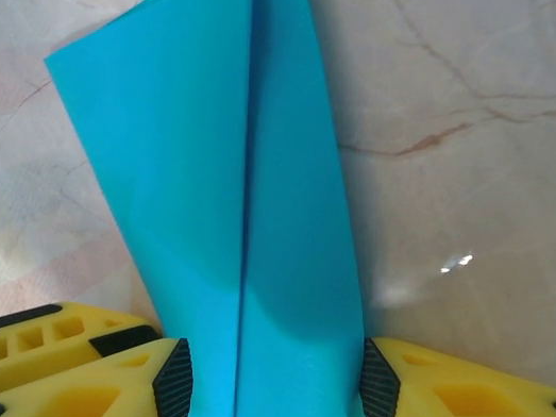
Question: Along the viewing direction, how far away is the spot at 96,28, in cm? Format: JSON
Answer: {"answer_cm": 10.5}

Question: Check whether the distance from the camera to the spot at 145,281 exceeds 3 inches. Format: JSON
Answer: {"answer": true}

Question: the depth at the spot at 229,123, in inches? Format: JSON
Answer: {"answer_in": 3.4}

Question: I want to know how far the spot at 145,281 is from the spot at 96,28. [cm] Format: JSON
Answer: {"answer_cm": 8.1}

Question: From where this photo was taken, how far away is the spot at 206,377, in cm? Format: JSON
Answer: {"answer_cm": 13.6}

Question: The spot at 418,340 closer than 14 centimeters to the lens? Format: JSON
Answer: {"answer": true}

